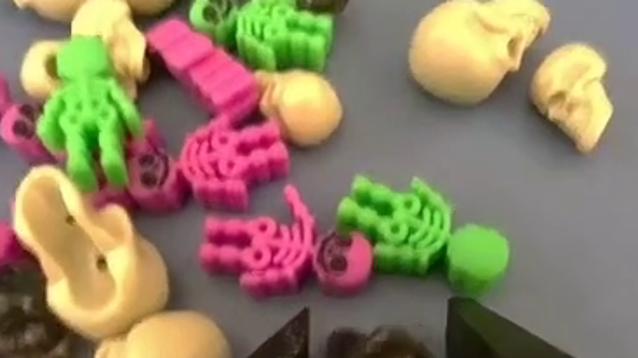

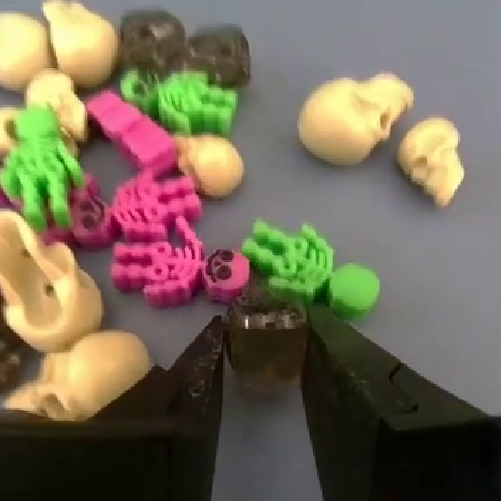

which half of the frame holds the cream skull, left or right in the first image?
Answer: right
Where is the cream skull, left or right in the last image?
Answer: right
